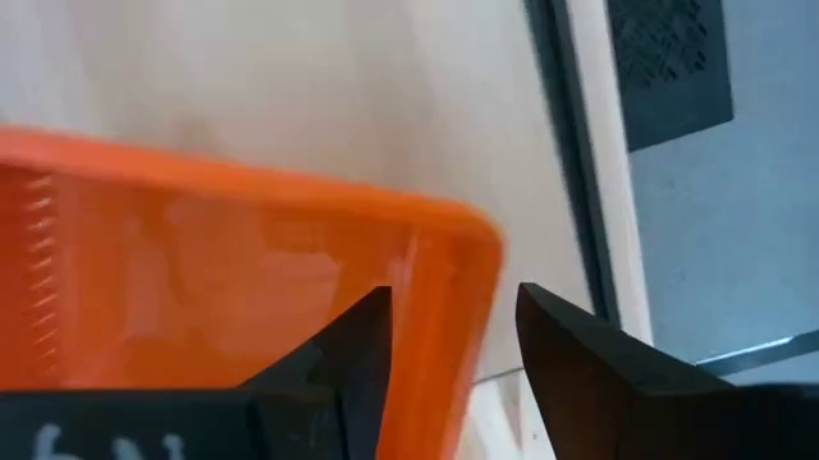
Query: How far is the orange basket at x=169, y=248 in front of your fingers, counting only the gripper's forward direction, in cm? Roughly is fine. Number only.
Result: 5
Query: How much do the fingers need to go left or right to get in line with the orange basket, in cm? Roughly is fine.
Result: 11 left
